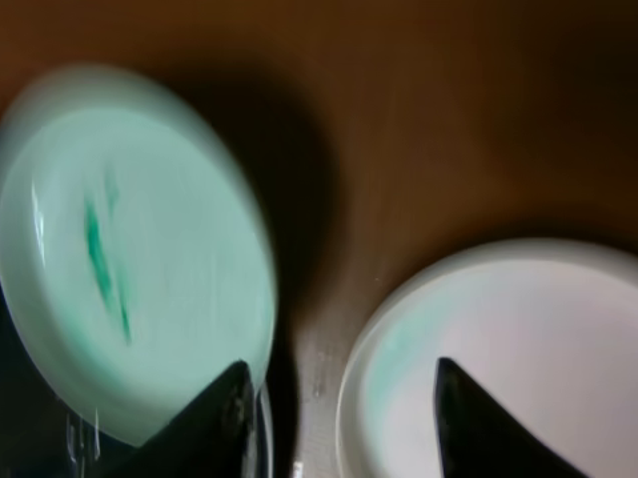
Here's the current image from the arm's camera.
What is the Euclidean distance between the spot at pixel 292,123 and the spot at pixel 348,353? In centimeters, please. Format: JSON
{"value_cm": 12.9}

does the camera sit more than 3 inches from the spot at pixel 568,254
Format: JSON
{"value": true}

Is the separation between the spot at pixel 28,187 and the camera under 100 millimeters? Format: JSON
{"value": false}

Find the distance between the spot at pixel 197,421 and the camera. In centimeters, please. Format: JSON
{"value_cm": 6.7}

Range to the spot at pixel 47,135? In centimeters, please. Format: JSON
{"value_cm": 25.5}

